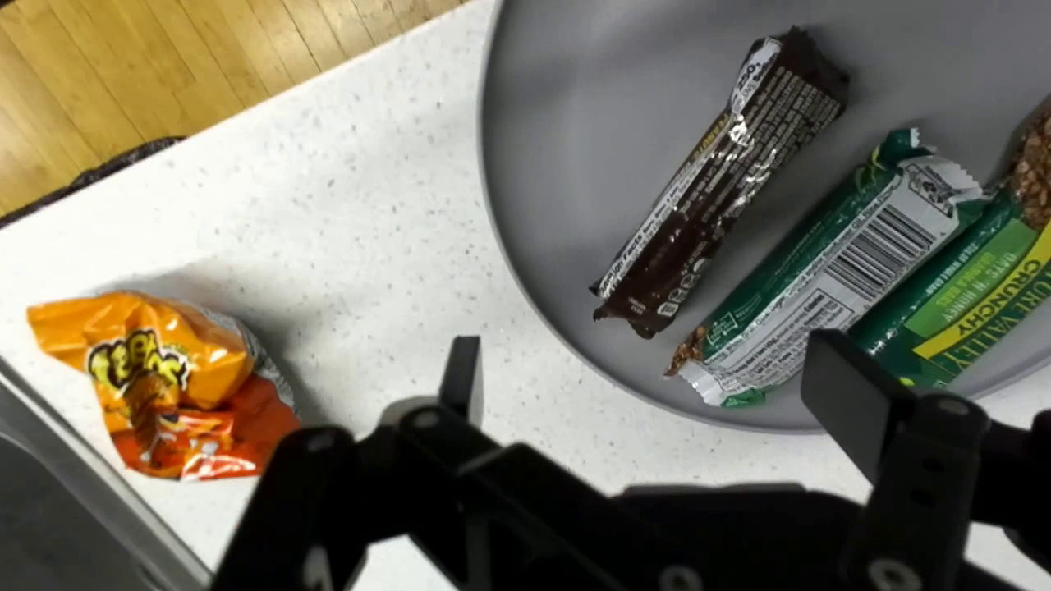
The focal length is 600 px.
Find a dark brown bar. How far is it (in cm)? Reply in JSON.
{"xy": [731, 180], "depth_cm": 20.8}
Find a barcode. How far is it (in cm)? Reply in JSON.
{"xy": [885, 251], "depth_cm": 21.5}
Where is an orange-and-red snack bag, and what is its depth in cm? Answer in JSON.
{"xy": [176, 386], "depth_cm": 26.4}
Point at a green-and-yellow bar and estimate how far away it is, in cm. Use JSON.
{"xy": [969, 304], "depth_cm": 22.8}
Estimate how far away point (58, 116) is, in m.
1.207
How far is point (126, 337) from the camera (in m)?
0.261
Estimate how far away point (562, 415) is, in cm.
30.9
